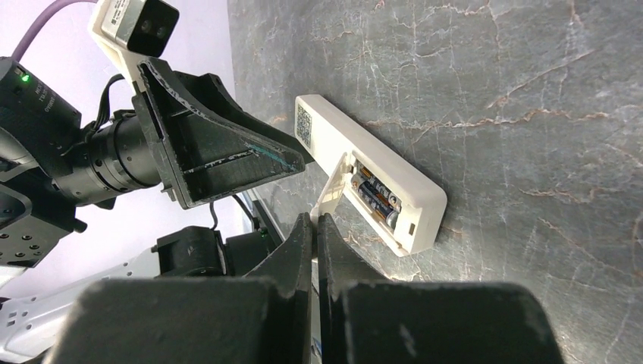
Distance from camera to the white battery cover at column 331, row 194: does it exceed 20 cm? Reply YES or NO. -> NO
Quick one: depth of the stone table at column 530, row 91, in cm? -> 10.8 cm or so.
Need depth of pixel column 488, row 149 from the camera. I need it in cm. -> 12.6 cm.
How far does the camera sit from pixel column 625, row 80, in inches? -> About 3.3 in from the camera.
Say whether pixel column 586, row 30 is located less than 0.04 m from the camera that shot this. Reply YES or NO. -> NO
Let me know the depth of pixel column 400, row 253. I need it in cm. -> Close to 15.6 cm.
